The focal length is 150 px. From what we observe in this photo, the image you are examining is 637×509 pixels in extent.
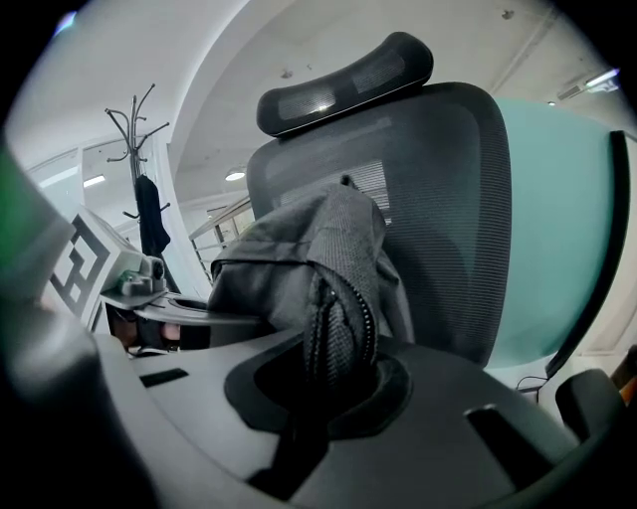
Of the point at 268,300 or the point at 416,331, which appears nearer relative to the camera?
the point at 268,300

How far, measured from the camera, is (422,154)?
175 millimetres

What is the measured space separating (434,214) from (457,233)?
41 millimetres

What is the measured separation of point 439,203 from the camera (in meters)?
0.174

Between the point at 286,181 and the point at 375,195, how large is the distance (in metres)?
0.182

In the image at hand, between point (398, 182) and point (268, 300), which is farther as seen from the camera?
point (398, 182)

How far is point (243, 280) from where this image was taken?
0.134 m

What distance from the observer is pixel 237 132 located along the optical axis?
278.8cm

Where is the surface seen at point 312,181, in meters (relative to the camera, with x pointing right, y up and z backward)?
(-0.020, 0.131, -0.264)

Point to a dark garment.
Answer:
(148, 228)

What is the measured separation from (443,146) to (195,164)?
16.972 ft

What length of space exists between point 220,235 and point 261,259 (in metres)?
1.296

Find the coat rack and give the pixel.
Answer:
(134, 145)

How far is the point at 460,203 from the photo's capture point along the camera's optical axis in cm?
15.9

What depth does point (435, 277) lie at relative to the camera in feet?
0.604

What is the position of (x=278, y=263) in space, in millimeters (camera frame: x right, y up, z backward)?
(-43, -11, -140)

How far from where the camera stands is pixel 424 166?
177 millimetres

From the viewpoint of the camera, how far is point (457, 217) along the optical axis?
16.3 centimetres

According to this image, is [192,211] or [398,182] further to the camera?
[192,211]
